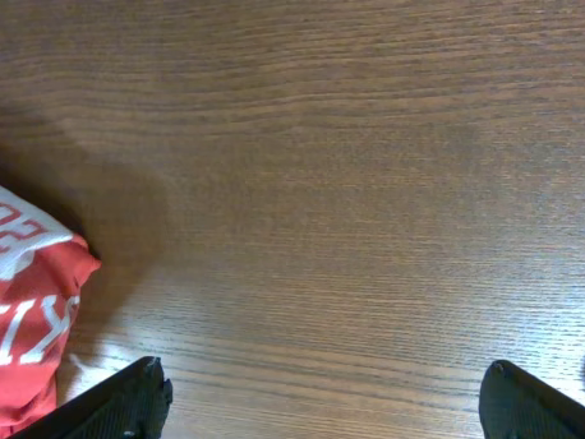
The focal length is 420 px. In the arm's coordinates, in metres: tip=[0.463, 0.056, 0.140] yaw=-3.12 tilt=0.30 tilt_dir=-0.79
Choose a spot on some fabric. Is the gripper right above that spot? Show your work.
Fabric: pixel (8, 266)
Where the gripper would land: (379, 237)
Gap right in the image ≈ -0.202 m
Gap up in the image ≈ -0.017 m
Image right, in the arm's axes = (cos(yaw), sin(yaw)) = (cos(-3.12), sin(-3.12)) = (-1.000, -0.022)
Image up, in the arm's axes = (-sin(yaw), cos(yaw)) = (0.022, -1.000)
Move = gap right · image right + gap up · image up = -0.202 · (-1.000, -0.022) + (-0.017) · (0.022, -1.000) = (0.202, 0.021) m
Goal = tip + move = (0.463, 0.056) + (0.202, 0.021) = (0.665, 0.077) m
Distance to move = √(0.202² + 0.021²) = 0.203 m
Lined up (within 0.02 m)? 0.203 ≥ 0.02, so no
